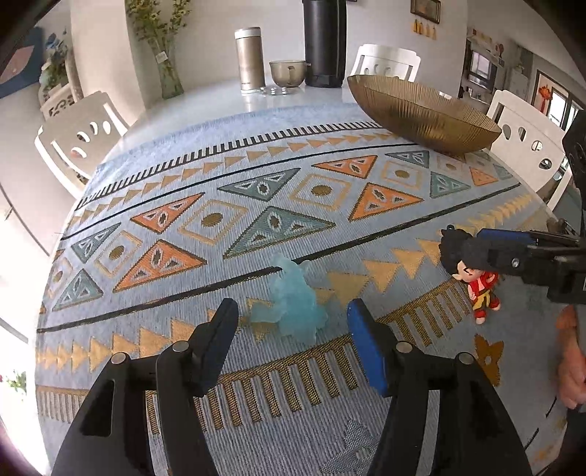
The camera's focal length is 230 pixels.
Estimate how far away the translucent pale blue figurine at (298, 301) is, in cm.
13.9
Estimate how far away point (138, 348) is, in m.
0.110
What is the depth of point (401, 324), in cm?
11.7
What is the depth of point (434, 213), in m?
0.176
